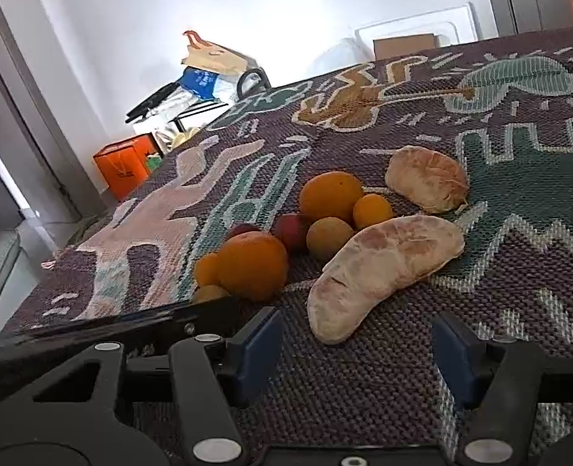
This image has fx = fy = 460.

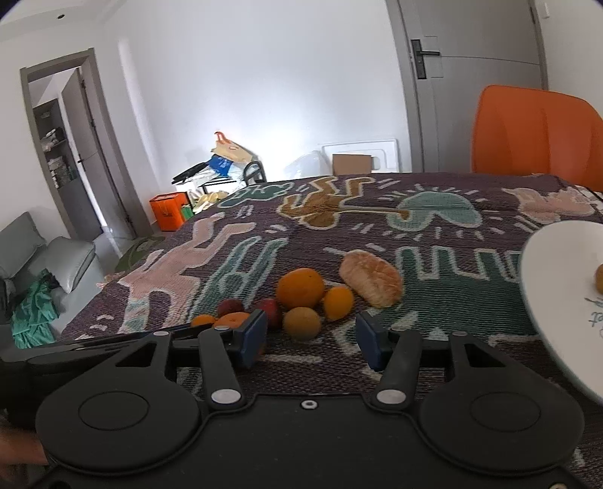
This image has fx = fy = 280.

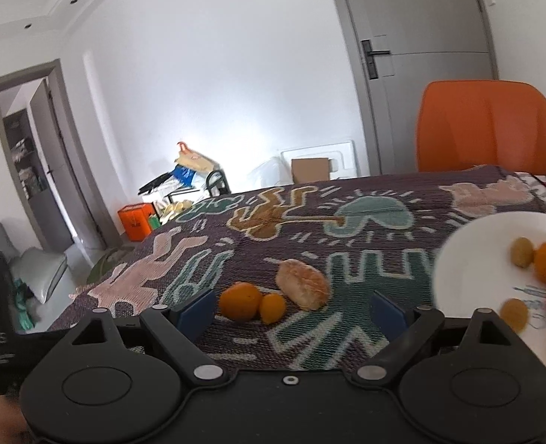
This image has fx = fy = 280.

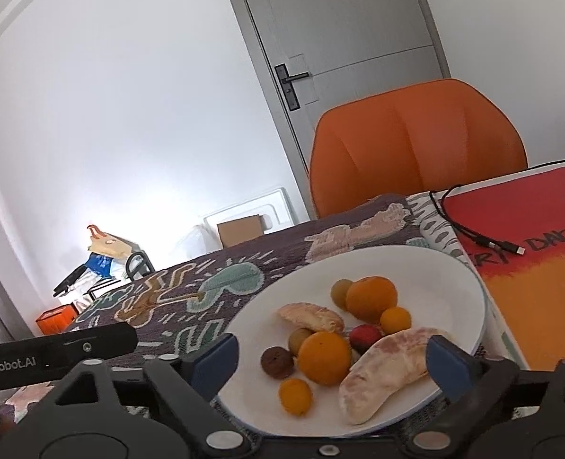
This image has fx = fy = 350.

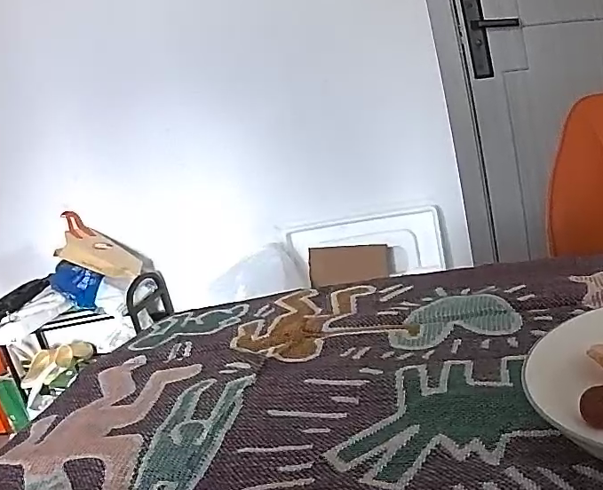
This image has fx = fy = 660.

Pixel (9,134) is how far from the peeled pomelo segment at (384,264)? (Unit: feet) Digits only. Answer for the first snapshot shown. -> 10.3
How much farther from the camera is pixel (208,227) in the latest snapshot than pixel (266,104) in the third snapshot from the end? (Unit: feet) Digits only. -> 1.5
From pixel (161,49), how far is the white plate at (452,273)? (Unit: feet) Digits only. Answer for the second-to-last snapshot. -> 6.0
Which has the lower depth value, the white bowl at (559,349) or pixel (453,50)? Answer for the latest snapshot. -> white bowl at (559,349)
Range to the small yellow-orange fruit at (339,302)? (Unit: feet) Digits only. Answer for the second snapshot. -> 0.7
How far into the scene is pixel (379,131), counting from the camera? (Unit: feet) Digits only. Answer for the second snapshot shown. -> 4.9
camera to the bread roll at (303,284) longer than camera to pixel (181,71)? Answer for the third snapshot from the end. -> Nope
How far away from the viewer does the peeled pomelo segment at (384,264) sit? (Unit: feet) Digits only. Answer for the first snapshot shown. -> 0.7
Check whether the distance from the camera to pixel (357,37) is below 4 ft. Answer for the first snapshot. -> Nope
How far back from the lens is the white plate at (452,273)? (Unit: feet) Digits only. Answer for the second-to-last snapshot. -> 0.8
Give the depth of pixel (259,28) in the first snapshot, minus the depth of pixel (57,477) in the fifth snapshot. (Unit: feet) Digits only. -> 4.5
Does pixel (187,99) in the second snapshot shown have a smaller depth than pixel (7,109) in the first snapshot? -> Yep
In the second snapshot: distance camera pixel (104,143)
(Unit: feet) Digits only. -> 6.5
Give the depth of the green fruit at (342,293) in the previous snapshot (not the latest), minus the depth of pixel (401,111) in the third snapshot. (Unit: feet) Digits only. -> -3.5
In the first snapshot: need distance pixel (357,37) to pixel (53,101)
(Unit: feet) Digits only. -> 6.1
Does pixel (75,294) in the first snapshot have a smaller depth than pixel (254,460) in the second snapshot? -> Nope
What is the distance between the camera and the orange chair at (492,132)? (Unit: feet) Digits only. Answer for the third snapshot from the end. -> 1.7
